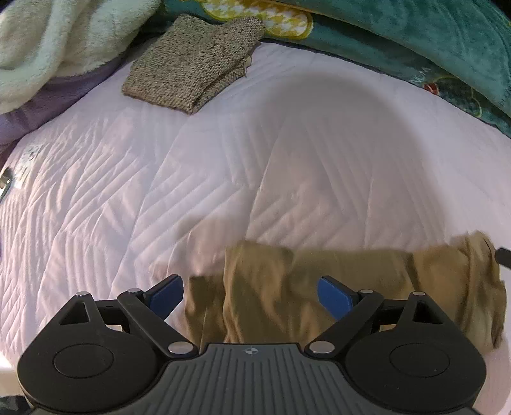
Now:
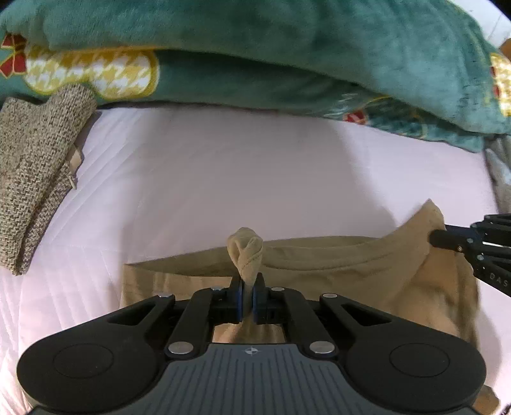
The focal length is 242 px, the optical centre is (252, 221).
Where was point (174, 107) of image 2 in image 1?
[314, 52]
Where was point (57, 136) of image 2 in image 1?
[244, 40]
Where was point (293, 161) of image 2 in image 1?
[389, 98]
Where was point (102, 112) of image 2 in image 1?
[262, 43]
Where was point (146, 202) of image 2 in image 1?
[300, 92]
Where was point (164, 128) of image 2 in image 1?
[309, 61]
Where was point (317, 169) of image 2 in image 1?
[404, 106]
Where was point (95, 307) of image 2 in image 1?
[256, 136]
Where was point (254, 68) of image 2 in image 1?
[370, 38]
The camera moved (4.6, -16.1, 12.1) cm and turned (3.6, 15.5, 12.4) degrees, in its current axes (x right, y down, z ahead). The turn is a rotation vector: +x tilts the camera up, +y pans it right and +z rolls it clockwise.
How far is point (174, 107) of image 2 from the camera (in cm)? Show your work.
Match in image 1: (314, 52)
Lens distortion: too large to triangulate
Depth ≈ 27.2 cm
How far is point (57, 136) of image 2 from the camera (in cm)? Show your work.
Match in image 1: (244, 40)
Lens distortion: too large to triangulate
Depth ≈ 17.7 cm
